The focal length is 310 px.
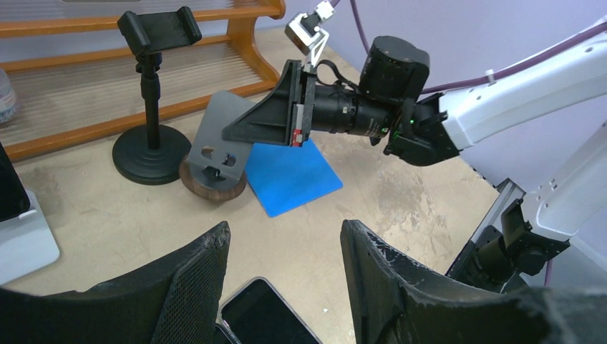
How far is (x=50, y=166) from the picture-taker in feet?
1.35

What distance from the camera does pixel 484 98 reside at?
324mm

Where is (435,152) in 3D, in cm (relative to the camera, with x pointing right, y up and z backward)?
(15.3, 2.7, -36.9)

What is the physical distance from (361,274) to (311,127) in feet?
0.85

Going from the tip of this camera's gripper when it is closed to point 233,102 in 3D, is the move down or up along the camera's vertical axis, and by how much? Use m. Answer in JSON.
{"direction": "up", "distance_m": 0.112}

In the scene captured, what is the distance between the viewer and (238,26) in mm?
664

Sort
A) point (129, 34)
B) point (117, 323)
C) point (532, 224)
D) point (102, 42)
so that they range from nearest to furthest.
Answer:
1. point (117, 323)
2. point (129, 34)
3. point (532, 224)
4. point (102, 42)

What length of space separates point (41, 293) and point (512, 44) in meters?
0.86

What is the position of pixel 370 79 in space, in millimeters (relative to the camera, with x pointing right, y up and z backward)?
(69, 106, -342)

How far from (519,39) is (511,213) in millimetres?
379

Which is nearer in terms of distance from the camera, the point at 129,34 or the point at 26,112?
the point at 129,34

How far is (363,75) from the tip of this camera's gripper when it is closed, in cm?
25.3

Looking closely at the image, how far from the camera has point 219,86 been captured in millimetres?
616

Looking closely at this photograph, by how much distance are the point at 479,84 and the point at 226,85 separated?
464 mm

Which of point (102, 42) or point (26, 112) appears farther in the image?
point (102, 42)

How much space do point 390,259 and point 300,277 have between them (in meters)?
0.35

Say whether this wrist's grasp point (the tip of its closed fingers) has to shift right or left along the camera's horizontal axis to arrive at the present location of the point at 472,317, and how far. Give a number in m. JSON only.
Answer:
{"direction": "right", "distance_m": 0.033}

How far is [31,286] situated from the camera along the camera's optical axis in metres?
0.33

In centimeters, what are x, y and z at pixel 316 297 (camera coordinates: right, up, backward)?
(1.2, -16.8, -42.2)

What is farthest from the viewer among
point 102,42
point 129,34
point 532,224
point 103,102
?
point 102,42

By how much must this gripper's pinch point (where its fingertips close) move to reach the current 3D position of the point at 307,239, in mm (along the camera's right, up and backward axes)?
(7, -74, -324)

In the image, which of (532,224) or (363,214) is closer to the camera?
(532,224)

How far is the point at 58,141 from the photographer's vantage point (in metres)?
0.41

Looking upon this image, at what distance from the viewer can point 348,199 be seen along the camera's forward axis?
0.55m

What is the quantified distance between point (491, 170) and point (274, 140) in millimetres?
629

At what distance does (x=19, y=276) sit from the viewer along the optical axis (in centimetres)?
32.4

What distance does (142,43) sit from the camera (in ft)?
0.94
